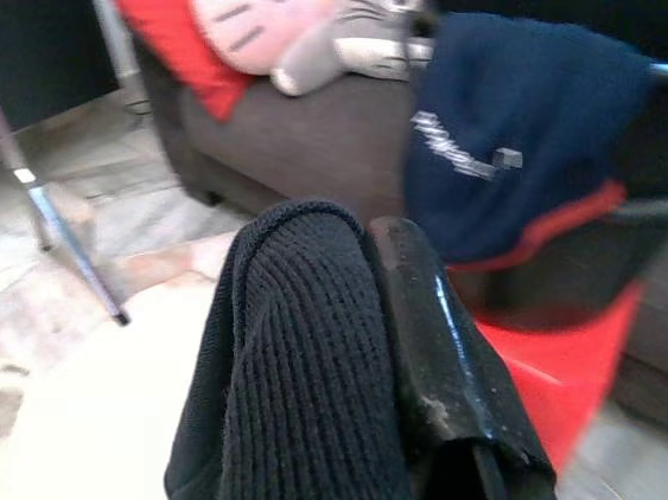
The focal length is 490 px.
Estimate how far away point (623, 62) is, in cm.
27.1
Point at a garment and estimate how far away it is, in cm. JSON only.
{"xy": [526, 101], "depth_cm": 29.8}
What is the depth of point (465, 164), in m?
0.334
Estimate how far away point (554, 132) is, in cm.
29.6
